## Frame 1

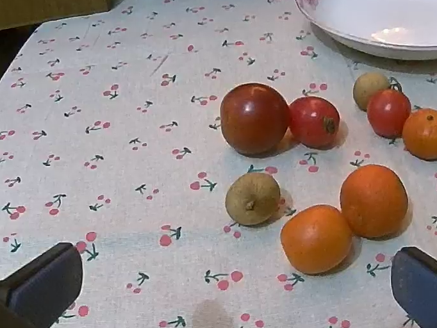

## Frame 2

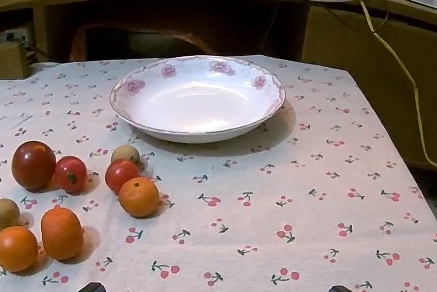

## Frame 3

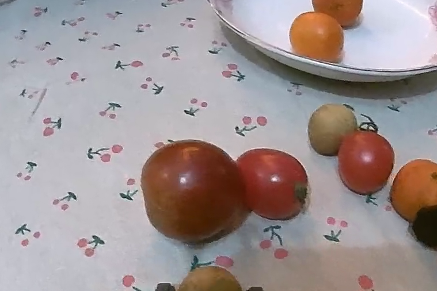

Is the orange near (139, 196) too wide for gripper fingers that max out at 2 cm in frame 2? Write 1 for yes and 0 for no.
1

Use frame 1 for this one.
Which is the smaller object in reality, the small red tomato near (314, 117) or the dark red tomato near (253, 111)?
The small red tomato.

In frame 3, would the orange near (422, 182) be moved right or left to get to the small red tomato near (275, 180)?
Left.

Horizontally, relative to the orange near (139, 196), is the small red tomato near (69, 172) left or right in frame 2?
Left.

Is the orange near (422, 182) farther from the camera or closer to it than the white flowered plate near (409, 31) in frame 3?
Closer.

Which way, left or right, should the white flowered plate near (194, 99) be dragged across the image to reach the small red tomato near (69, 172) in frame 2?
Left.

